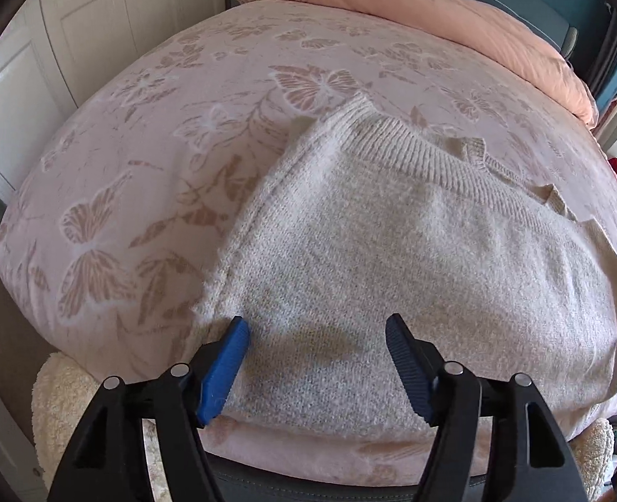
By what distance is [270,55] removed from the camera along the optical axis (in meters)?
0.306

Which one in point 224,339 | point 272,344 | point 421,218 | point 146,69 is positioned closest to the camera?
point 224,339

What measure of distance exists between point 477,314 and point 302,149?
0.502 ft

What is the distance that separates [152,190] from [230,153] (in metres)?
0.075

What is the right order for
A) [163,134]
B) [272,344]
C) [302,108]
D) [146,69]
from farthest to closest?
[146,69] → [302,108] → [163,134] → [272,344]

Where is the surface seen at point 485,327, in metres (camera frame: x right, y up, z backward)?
(0.108, -0.047, -0.124)

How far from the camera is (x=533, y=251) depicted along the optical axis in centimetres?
15.5

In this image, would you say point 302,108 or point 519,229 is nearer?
point 519,229

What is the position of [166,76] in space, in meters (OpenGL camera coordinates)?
(-0.210, 0.254, -0.267)

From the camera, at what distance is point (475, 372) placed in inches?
4.49

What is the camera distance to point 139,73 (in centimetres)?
27.7

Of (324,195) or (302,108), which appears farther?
(302,108)

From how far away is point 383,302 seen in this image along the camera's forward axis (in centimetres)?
13.0

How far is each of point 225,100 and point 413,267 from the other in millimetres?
258

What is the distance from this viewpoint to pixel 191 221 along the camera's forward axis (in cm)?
17.2

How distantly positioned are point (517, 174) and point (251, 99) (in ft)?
1.158

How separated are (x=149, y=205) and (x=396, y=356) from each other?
20.0 centimetres

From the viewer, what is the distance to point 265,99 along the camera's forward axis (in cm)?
24.7

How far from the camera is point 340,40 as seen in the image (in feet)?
1.211

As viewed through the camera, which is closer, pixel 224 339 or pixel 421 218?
pixel 224 339

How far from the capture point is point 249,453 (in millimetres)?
121

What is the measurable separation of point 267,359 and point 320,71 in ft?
1.149

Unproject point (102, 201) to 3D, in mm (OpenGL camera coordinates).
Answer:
(-186, 45, -173)
